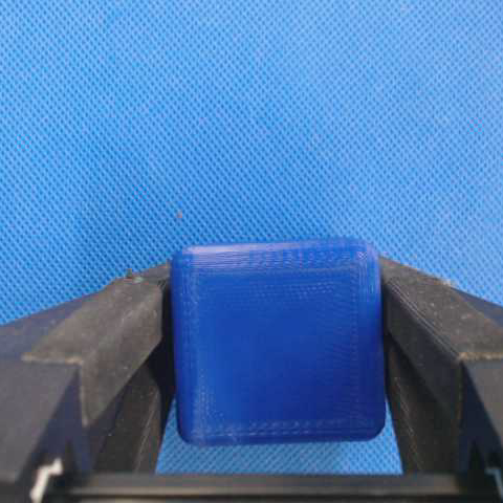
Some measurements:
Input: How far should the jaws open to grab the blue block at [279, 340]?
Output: Somewhere near 4 centimeters.
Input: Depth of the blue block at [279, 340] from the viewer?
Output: About 13 centimeters from the camera.
